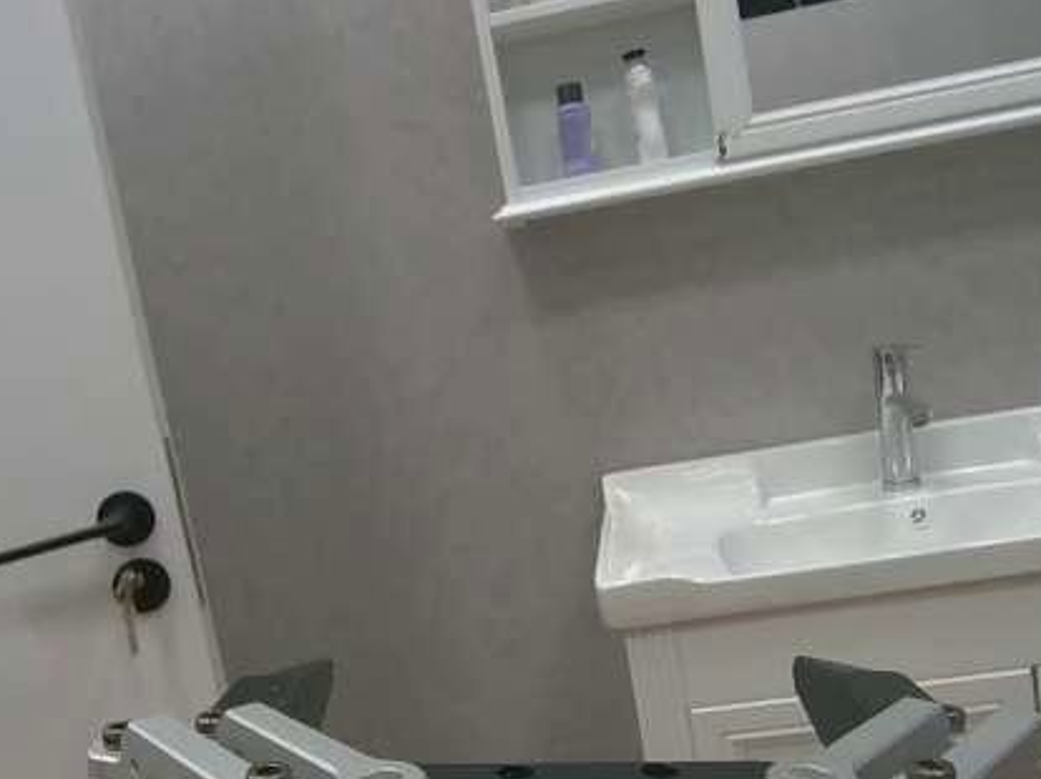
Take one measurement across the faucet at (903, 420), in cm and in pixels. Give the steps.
Real size: about 18.8 cm
Opposite edges: (899, 344), (907, 487)
Apparent size = sqrt((907 - 899)^2 + (487 - 344)^2) = 143 px
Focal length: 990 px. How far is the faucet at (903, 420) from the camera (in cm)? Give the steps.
Distance from the camera = focal length * real size / apparent size = 990 * 18.8 / 143 = 130.2 cm
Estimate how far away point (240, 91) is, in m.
1.380
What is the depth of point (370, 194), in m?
1.381
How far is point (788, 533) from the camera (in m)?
1.260
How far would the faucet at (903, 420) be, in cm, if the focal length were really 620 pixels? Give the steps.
Distance from the camera = focal length * real size / apparent size = 620 * 18.8 / 143 = 81.5 cm
